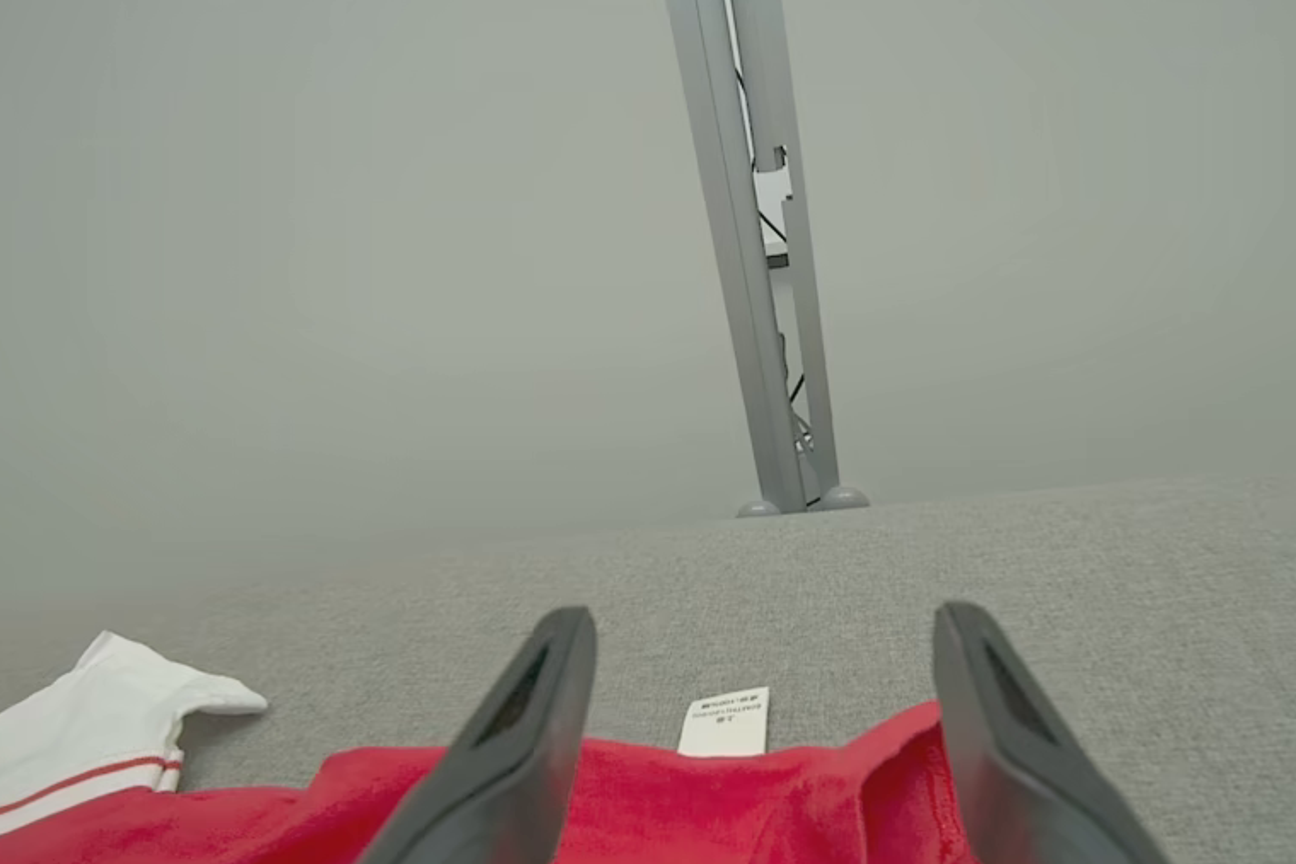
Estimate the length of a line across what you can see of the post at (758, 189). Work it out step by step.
Real span ≈ 7.3 cm
Edge pixels: (705, 197), (807, 182)
Span in pixels = √((807 − 705)² + (197 − 182)²) = 103 px
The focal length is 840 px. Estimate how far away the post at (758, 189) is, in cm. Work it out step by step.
Depth = focal length × real span ÷ span in pixels = 840 × 7.3 ÷ 103 = 59.5 cm
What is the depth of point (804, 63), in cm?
56.0
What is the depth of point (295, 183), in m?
0.624
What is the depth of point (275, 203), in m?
0.633
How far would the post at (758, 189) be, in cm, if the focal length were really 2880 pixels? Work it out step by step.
Depth = focal length × real span ÷ span in pixels = 2880 × 7.3 ÷ 103 = 204.1 cm
